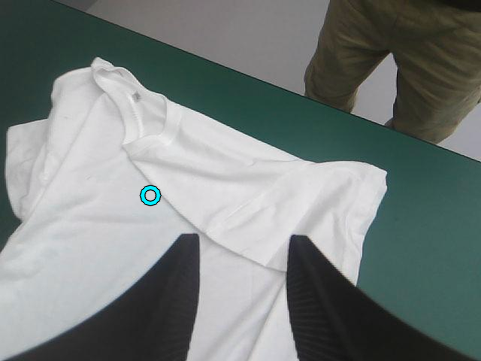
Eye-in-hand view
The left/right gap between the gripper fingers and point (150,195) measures 12.7 centimeters left.
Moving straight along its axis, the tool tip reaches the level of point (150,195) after 36.8 centimeters.
